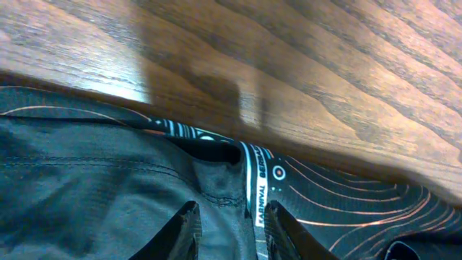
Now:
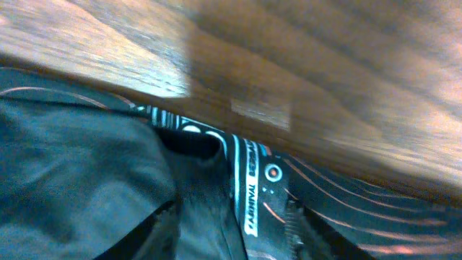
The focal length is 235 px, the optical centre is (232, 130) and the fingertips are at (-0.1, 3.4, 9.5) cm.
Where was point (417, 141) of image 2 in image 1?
[382, 137]
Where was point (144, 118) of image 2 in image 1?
[161, 131]
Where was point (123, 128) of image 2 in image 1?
[136, 141]
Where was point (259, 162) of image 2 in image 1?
[266, 164]
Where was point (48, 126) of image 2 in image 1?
[57, 143]
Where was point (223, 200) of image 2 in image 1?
[243, 199]
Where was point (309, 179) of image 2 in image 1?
[305, 175]
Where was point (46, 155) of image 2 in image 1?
[60, 170]
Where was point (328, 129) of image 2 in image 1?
[315, 130]
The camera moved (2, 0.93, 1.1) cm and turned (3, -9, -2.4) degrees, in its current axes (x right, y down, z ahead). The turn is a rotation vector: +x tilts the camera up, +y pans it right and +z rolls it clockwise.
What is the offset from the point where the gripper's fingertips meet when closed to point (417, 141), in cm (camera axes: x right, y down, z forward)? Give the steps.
Match in image 1: (382, 137)
Lens distortion: small
Corrected for the turn = (382, 137) rotated by (-3, 9, 2.4) degrees = (440, 159)
Parallax in x = 440 - 417 = 23 px
Pixels from centre = 440 - 232 = 208 px
Depth = (focal length × move right - pixels from centre × move ahead) / parallax = (235 × 2 - 208 × 1.1) / 23 = (470 - 228.8) / 23 = 241.2 / 23 = 10.5 cm
Right of the camera = (x - centre x) × depth / focal length = (417 - 232) × 10.5 / 235 = 8.3 cm
Down from the camera = (y - centre y) × depth / focal length = (141 - 130) × 10.5 / 235 = 0.5 cm
Offset = (right, down, depth) - fingertips = (8.3, 0.5, 10.5) - (-0.1, 3.4, 9.5) = (8.4, -2.9, 1.0) cm
If I closed now, would that point be between the fingertips? no
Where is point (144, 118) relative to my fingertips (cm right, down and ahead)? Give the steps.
Match in image 1: (161, 131)
Lens distortion: small
Corrected for the turn = (161, 131) rotated by (-3, 9, 2.4) degrees = (199, 141)
Parallax in x = 199 - 144 = 55 px
Pixels from centre = 199 - 232 = -33 px
Depth = (focal length × move right - pixels from centre × move ahead) / parallax = (235 × 2 - (-33) × 1.1) / 55 = (470 - (-36.3)) / 55 = 506.3 / 55 = 9.2 cm
Right of the camera = (x - centre x) × depth / focal length = (144 - 232) × 9.2 / 235 = -3.4 cm
Down from the camera = (y - centre y) × depth / focal length = (118 - 130) × 9.2 / 235 = -0.5 cm
Offset = (right, down, depth) - fingertips = (-3.4, -0.5, 9.2) - (-0.1, 3.4, 9.5) = (-3.3, -3.9, -0.3) cm
If I closed now, would that point be between the fingertips? no
